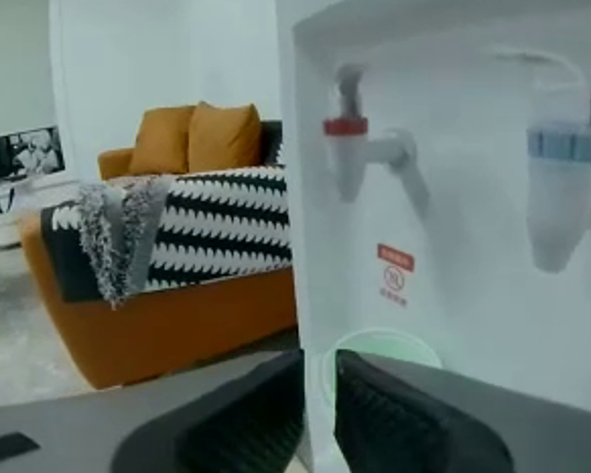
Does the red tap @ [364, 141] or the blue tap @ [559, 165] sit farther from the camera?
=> Looks like the red tap.
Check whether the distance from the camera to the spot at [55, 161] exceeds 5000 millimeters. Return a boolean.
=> False
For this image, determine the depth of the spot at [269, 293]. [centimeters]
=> The depth is 67.9 centimeters.
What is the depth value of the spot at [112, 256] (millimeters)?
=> The depth is 483 millimeters.
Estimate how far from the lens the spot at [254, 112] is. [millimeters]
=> 802 millimeters from the camera.
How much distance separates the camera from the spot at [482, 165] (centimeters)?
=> Depth: 13.3 centimeters.
